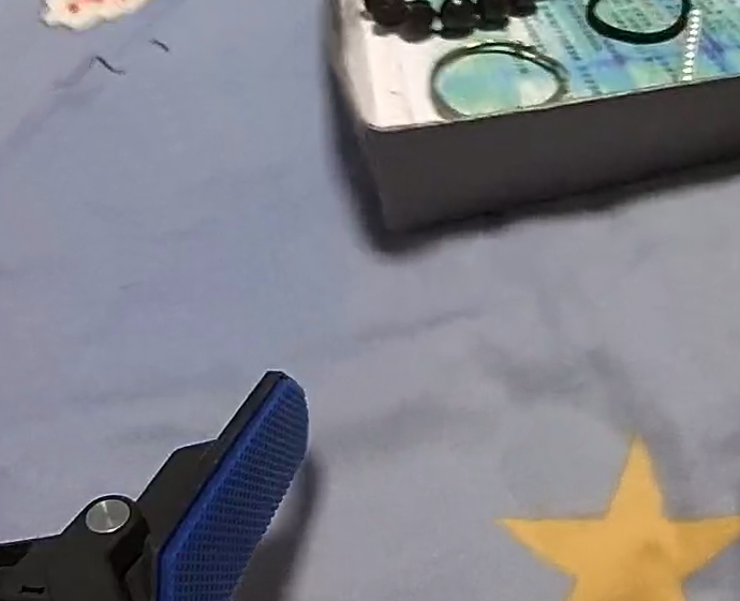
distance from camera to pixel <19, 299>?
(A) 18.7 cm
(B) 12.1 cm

A

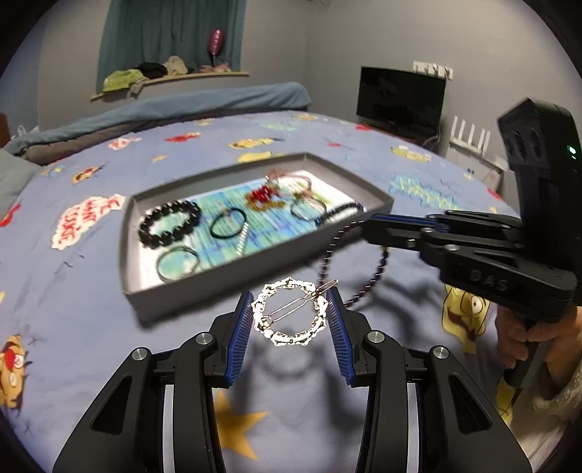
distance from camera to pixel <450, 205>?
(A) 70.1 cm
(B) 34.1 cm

B

